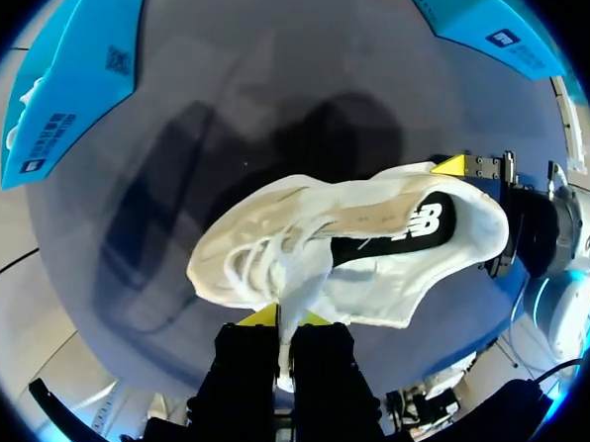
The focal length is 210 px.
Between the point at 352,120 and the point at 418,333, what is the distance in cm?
32.8

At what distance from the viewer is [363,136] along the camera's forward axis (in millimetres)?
193

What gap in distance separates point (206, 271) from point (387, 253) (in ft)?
0.536

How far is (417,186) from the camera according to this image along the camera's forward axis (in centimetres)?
12.3

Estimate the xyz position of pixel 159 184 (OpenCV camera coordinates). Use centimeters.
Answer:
(-15.6, -4.3, 20.5)

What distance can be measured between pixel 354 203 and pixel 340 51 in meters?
0.172

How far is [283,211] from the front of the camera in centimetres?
16.1

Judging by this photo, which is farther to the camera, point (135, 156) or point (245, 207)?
point (135, 156)

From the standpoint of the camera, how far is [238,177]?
0.669 feet

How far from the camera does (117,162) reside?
0.639 ft

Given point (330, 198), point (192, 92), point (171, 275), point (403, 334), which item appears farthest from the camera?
point (403, 334)

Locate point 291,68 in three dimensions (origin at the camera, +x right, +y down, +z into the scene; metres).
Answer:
(-0.002, -0.156, 0.174)

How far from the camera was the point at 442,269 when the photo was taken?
144 millimetres

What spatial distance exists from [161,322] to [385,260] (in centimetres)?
33.5

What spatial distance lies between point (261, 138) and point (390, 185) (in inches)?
5.07

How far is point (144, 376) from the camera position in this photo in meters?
0.325

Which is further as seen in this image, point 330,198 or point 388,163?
point 388,163

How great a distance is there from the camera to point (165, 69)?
0.166 metres

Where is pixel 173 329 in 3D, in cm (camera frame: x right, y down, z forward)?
(-19.3, 17.6, 26.2)

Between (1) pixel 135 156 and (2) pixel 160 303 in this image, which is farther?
(2) pixel 160 303

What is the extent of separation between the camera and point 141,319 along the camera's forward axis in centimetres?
26.2

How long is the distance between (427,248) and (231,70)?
0.886 feet

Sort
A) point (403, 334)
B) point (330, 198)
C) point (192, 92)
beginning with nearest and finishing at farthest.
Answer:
point (330, 198)
point (192, 92)
point (403, 334)
